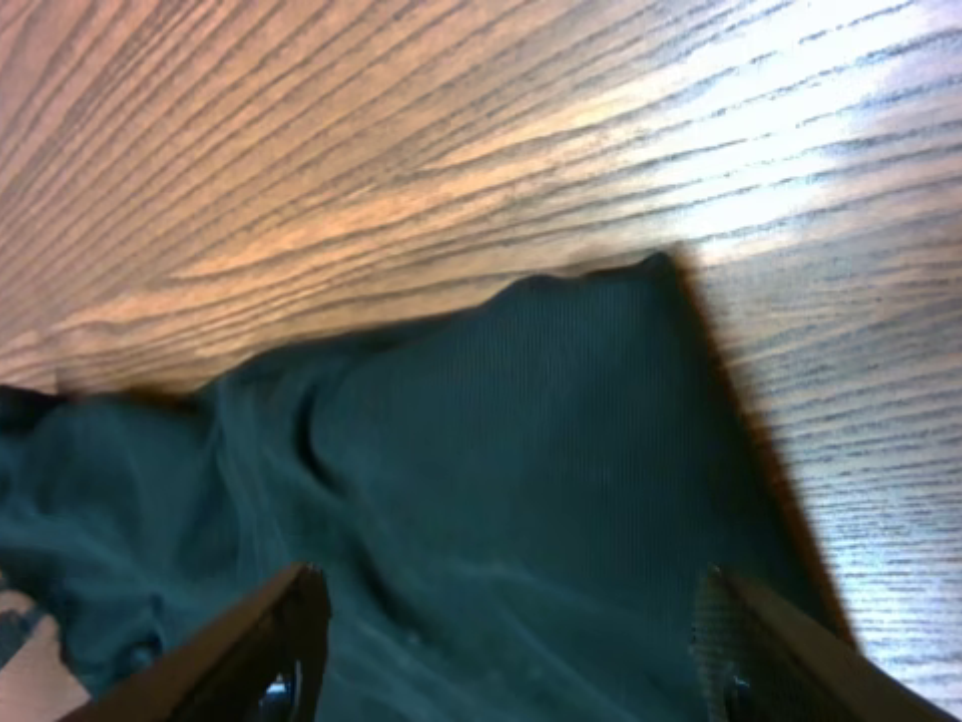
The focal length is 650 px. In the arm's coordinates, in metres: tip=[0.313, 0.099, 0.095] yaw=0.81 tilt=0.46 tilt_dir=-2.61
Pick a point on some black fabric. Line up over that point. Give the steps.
Black fabric: at (486, 458)
Where the gripper would land: (656, 401)
Offset right in the picture ≈ -0.046 m
Offset up in the picture ≈ -0.023 m
Picture right, in the arm's axes = (cos(yaw), sin(yaw)) = (cos(0.81), sin(0.81)) = (0.689, 0.724)
Picture up, in the arm's axes = (-sin(yaw), cos(yaw)) = (-0.724, 0.689)
Move = offset right × picture right + offset up × picture up = -0.046 × (0.689, 0.724) + (-0.023) × (-0.724, 0.689) = (-0.015, -0.049) m
Goal = tip + move = (0.313, 0.099) + (-0.015, -0.049) = (0.298, 0.050) m
Distance to move = √((-0.015)² + (-0.049)²) = 0.051 m
Lined up before moving (within 0.02 m)? 0.051 ≥ 0.02, so no
